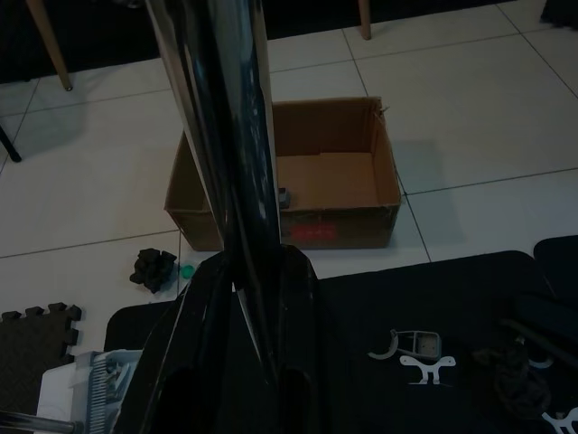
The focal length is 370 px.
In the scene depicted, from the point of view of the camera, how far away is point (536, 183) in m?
0.938

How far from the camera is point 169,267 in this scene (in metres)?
0.840

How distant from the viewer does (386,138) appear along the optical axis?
799 millimetres

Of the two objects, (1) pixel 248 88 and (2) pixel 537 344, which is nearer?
(1) pixel 248 88

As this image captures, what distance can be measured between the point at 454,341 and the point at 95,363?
73.1 centimetres

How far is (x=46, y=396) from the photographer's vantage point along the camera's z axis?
0.697 metres

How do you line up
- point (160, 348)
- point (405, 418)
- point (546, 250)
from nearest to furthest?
point (160, 348)
point (405, 418)
point (546, 250)

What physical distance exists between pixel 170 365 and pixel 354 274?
810 millimetres

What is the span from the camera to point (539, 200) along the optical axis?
0.913 metres

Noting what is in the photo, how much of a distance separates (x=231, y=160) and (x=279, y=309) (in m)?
0.033

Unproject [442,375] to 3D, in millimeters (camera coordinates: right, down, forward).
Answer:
(304, 314, 730)

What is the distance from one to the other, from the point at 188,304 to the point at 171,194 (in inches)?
29.06

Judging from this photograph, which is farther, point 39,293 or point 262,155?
point 39,293

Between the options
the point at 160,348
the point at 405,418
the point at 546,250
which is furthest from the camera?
the point at 546,250

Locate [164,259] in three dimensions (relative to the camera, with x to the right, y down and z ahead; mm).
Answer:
(-293, 92, 834)

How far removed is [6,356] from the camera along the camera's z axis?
804 millimetres

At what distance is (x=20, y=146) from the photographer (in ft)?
3.853

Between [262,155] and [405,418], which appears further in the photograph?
[405,418]

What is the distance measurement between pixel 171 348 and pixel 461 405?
80.1 cm

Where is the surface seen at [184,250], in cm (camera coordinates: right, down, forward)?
(-27.1, 8.0, 91.8)

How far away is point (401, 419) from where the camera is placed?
0.705 m

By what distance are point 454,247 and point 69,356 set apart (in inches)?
36.05

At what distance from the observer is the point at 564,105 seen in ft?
3.502
